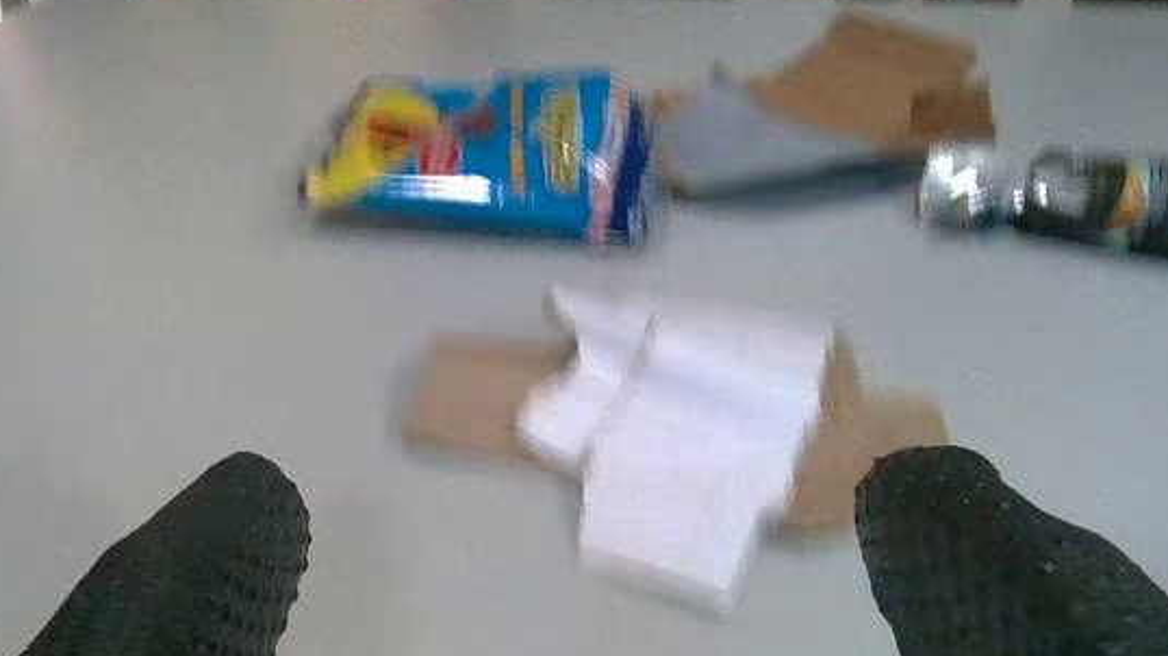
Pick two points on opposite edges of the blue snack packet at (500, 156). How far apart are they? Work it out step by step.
True size ≈ 13.8 cm
Edges: (320, 156), (648, 156)
Size in the image = 648 − 320 = 328 px
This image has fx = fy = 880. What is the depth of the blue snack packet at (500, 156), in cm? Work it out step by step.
Distance from the camera = focal length × true size / size in the image = 880 × 13.8 / 328 = 37.0 cm
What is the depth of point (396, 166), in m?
0.359
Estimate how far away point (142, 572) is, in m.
0.072
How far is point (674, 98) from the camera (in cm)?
47.3
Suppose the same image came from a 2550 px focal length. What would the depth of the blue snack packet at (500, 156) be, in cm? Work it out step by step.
Distance from the camera = focal length × true size / size in the image = 2550 × 13.8 / 328 = 107.3 cm
